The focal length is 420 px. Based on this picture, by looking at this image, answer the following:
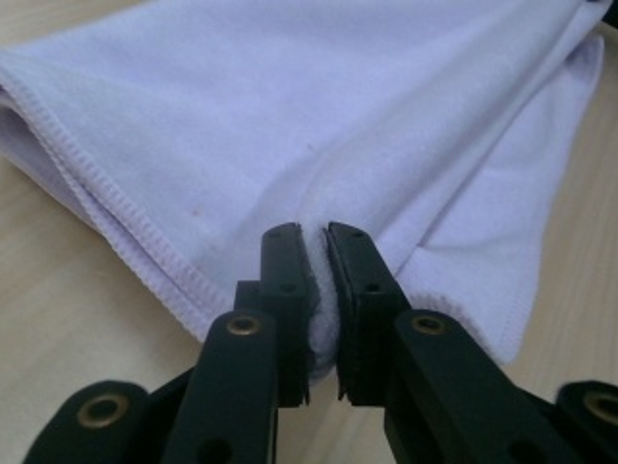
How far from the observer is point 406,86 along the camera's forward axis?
0.212 m

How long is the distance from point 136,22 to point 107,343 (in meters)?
0.141

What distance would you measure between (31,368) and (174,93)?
0.388 feet

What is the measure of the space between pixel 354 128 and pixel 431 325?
0.438ft

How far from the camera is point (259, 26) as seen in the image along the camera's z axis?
20.9 centimetres

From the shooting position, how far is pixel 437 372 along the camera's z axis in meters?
0.062

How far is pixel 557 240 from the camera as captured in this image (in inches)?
8.74

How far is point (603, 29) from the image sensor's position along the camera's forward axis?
413mm

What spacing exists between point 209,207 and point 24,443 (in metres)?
0.087

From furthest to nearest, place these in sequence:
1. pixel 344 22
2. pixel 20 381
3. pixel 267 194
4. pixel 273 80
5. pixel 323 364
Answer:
pixel 344 22 > pixel 273 80 > pixel 267 194 > pixel 20 381 > pixel 323 364

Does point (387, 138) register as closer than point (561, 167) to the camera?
Yes

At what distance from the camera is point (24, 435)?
0.106 m

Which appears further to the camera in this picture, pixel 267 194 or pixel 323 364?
pixel 267 194

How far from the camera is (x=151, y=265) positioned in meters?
0.113

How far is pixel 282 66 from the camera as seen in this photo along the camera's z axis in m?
0.203

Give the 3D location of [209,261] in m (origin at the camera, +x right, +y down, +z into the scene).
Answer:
(-0.028, 0.008, 0.117)

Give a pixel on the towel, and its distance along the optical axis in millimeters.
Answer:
(298, 116), 190 millimeters

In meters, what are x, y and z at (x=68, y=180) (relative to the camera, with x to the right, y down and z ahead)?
(-0.071, -0.015, 0.118)
